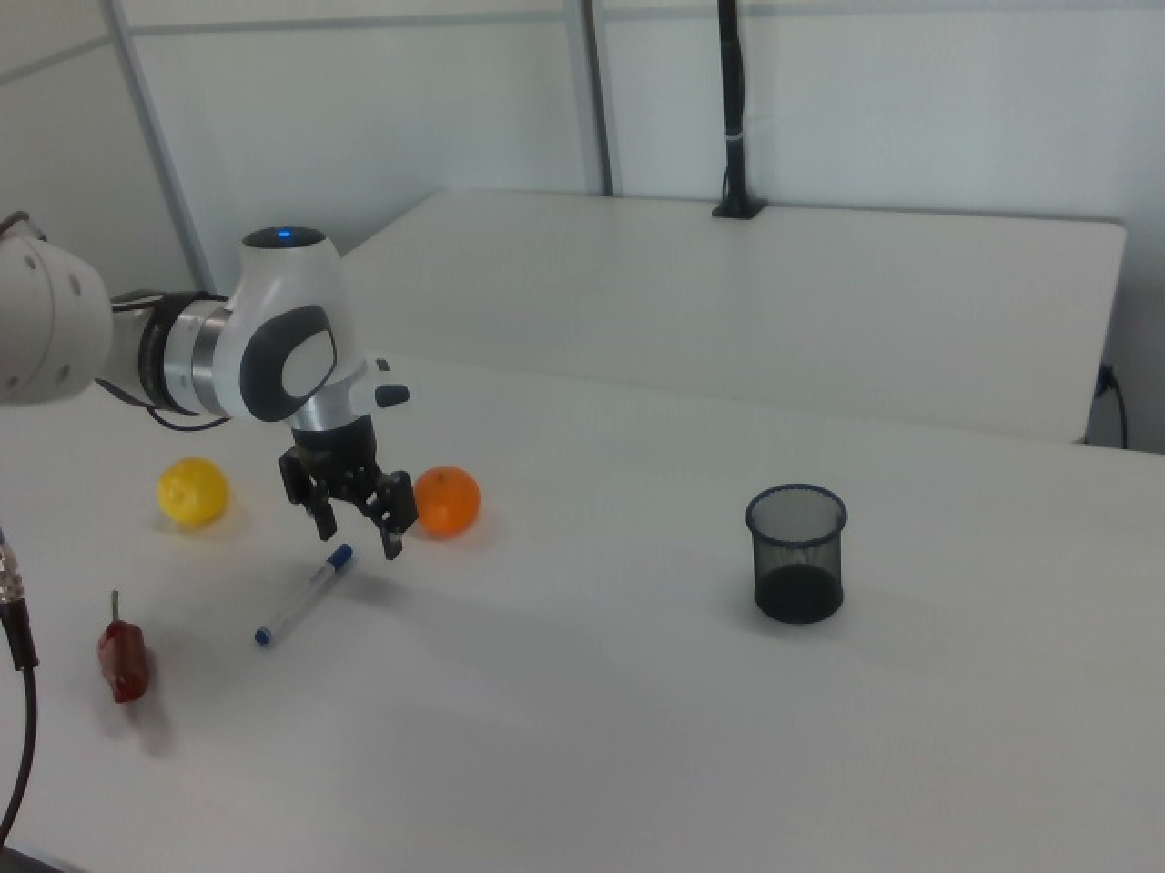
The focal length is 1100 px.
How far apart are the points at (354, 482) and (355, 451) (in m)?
0.043
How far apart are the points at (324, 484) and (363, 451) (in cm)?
6.3
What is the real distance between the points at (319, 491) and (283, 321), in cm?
25.1
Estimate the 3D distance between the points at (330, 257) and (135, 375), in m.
0.188
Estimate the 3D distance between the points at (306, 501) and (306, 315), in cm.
27.8
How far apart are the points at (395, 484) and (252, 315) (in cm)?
24.0
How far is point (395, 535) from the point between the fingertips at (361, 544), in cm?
5.6
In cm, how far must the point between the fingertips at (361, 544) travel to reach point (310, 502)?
6.9
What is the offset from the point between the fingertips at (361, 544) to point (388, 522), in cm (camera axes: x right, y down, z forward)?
3.8, -2.7, -5.3
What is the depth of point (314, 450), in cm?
103.5
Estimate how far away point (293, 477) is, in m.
1.116
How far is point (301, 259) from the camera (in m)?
0.924
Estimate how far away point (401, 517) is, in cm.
107.8
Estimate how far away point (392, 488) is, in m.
1.056
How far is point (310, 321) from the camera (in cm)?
91.9
